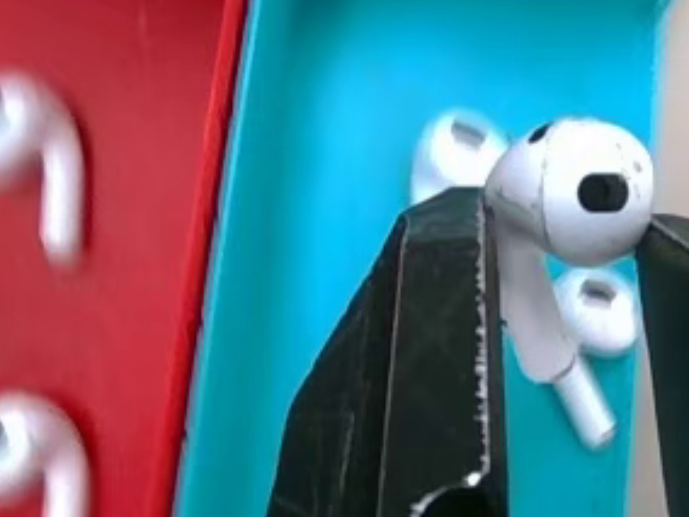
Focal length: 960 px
5 inches: is the tray at x=57, y=321 farther than that from the camera? True or false?
=> True
Please tell me the depth of point x=391, y=175 as seen from the camera.
=> Roughly 6.9 inches
Of point x=425, y=348 and point x=214, y=375, which one is farther from the camera?
=> Point x=214, y=375
Point x=188, y=307 — depth?
=> Roughly 6.9 inches
Depth to point x=10, y=129, please.
=> Roughly 7.0 inches
What depth does the camera see point x=530, y=30 at?
=> Roughly 7.0 inches
Estimate the camera's range to point x=144, y=447.
=> Roughly 6.9 inches
